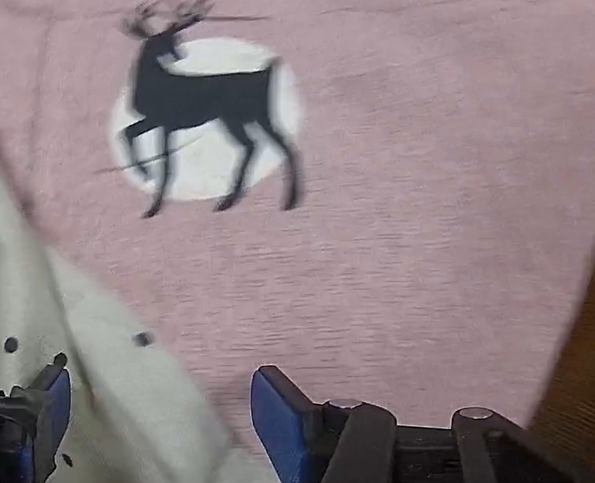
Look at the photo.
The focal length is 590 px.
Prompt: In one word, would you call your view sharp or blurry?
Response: Blurry

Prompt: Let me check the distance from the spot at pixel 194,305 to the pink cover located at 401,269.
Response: 6.1 cm

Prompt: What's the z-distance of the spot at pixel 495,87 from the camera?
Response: 18.4 cm

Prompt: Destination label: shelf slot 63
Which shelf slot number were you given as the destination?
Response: The destination is shelf slot 63.

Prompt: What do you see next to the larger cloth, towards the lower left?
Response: A pale cloth with dark dots is next to it.

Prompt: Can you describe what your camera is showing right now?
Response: I see pink fabric printed with a dark deer in front of a white circle, a pale cloth with dark dots at the lower left, a brown surface at the right edge, and my gripper along the bottom.

